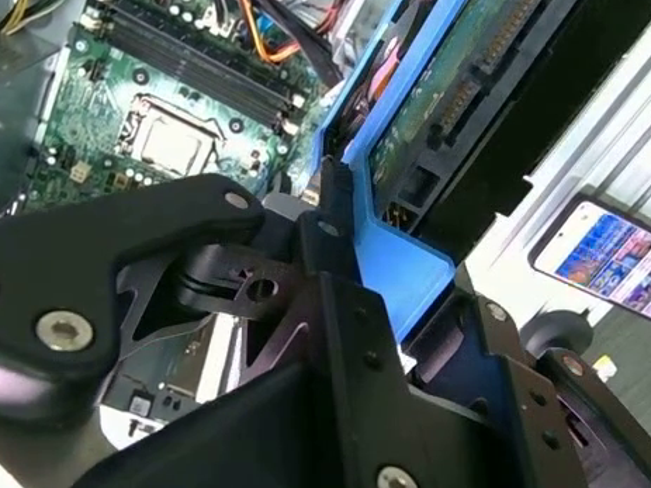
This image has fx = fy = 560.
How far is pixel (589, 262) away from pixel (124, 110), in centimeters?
The vector from pixel (589, 262) to pixel (124, 110) has a length of 40.8cm.
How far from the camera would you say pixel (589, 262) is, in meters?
Relative to the camera, pixel (589, 262) sits at a depth of 0.489m.
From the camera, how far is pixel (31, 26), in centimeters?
In this image, the depth of pixel (31, 26) is roughly 39.7cm.
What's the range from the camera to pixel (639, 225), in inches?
From the lens, pixel (639, 225) is about 18.6in away.
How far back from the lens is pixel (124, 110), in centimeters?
Pixel (124, 110) lies at roughly 41.8cm from the camera.
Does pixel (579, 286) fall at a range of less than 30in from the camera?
yes
